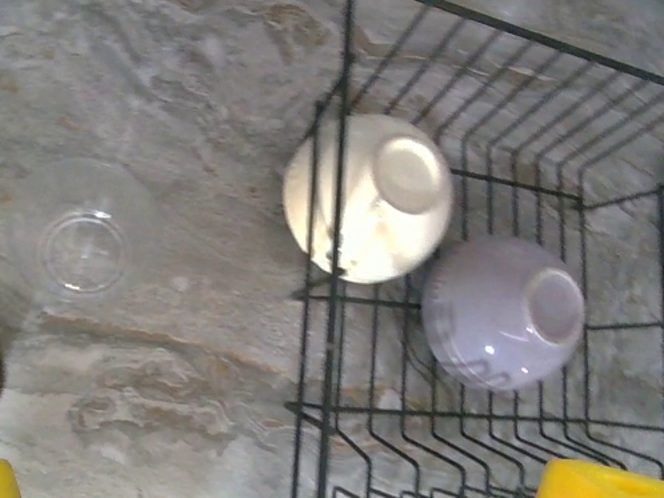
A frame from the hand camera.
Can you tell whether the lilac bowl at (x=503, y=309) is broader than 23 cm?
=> No.
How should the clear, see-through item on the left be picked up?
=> Gently, as it may be breakable
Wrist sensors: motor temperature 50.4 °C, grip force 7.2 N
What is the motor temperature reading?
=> The motor temperature is 50.4 °C.
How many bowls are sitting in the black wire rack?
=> There are two bowls in the rack.
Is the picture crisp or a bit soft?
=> A bit soft and grainy
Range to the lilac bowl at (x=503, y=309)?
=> Approximately 33 cm.
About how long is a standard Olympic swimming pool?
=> 50 metres
